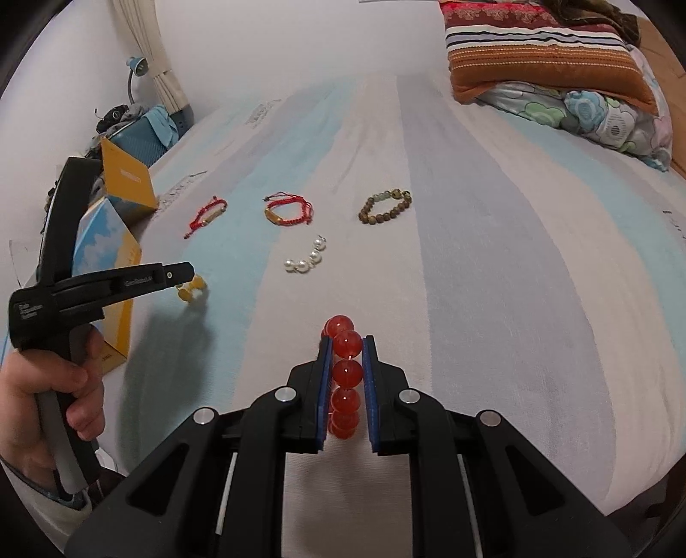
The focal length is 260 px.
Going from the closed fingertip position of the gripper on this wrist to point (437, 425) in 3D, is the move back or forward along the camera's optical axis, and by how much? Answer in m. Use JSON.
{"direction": "back", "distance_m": 0.067}

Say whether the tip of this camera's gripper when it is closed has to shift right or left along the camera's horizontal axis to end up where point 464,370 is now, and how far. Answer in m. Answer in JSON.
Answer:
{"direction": "right", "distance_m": 0.076}

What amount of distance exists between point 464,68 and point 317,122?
465 millimetres

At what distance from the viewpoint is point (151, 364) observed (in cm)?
20.2

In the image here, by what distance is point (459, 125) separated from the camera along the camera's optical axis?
1.600 feet

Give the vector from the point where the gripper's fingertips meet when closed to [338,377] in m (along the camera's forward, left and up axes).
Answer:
(-0.021, 0.007, -0.005)

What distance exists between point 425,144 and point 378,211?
0.786 feet

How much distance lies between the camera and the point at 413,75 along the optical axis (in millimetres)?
813

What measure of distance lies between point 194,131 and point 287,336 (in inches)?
48.03

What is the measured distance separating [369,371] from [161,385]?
0.711ft

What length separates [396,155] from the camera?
39.4cm

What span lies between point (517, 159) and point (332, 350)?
440mm

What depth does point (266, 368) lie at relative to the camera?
7.37 inches

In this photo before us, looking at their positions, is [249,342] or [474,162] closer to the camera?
[249,342]

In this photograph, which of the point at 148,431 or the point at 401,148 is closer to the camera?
the point at 148,431

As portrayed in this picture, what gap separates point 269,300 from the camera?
0.228 metres

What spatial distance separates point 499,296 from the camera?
19.0cm

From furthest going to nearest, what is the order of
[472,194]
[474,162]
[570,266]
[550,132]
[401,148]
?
1. [550,132]
2. [401,148]
3. [474,162]
4. [472,194]
5. [570,266]

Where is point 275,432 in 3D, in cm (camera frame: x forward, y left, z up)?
(6.0, 2.0, -4.0)

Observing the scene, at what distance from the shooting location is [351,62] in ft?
2.805

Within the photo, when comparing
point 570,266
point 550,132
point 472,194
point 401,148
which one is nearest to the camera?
point 570,266

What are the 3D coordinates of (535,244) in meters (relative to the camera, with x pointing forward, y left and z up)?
(0.217, -0.185, 0.035)

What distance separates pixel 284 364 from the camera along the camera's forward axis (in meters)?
0.187

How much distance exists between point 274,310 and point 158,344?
0.462 feet

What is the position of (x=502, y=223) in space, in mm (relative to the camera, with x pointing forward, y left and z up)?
(243, -161, 60)

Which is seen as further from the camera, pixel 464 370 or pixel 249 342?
pixel 249 342

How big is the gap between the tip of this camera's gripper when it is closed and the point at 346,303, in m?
0.085
